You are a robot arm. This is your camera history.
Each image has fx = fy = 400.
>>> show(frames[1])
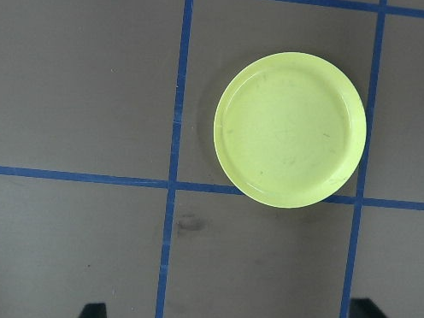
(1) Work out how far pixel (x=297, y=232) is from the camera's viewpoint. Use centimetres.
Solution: 50 cm from the camera.
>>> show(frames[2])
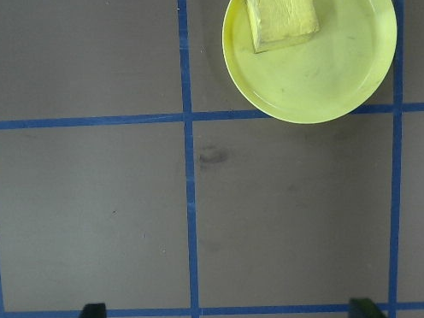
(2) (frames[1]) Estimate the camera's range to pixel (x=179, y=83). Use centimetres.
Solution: That's 47 cm.
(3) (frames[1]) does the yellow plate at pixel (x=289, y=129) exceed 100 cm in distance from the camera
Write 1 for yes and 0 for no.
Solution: 0
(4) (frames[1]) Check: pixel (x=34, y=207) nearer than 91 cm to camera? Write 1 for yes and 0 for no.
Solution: 1
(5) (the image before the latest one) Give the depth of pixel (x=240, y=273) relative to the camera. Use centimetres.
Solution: Somewhere near 50 cm.
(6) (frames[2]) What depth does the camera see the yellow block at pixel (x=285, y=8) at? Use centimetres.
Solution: Looks like 43 cm.
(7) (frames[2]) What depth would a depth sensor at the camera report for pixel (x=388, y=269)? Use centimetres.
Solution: Roughly 48 cm from the viewpoint.
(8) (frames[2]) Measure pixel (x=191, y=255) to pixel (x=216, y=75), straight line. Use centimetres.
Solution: Around 21 cm, point to point.
